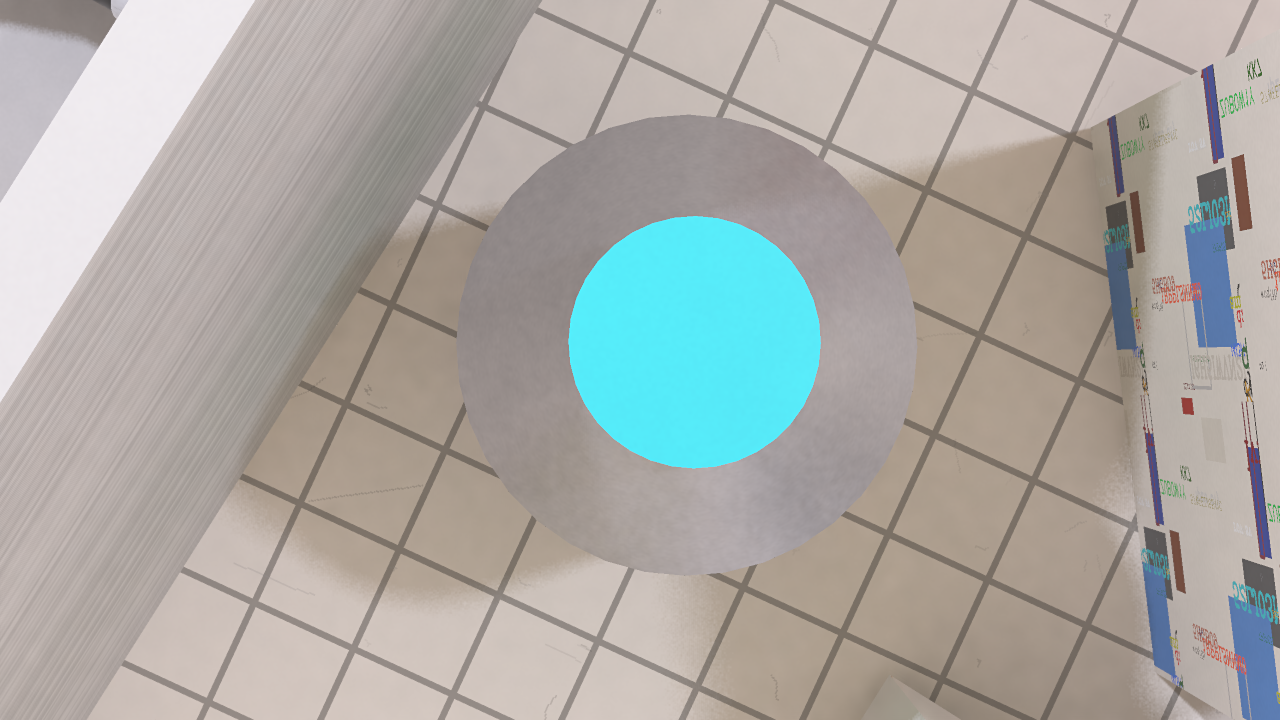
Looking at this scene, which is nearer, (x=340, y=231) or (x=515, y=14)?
(x=340, y=231)

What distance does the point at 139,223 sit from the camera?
0.20 metres

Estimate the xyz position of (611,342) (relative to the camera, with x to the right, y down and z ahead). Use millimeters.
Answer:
(-3, -2, 234)

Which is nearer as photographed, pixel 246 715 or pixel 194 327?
pixel 194 327

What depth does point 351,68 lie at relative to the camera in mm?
250

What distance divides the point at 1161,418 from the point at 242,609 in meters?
0.17

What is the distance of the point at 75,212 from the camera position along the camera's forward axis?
19.3 cm

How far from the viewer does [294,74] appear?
22.5 cm

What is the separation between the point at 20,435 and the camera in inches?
8.16

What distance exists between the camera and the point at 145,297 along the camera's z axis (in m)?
0.22

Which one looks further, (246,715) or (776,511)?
(246,715)

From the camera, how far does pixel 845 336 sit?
0.846ft

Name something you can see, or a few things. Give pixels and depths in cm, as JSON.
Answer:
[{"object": "bottle", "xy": [686, 345], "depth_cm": 23.4}]

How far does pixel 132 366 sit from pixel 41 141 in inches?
1.87

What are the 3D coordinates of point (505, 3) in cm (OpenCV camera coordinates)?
(-2.2, -6.0, 32.8)

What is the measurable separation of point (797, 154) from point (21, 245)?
0.12m

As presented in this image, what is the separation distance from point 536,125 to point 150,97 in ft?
0.57

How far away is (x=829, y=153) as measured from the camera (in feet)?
1.19
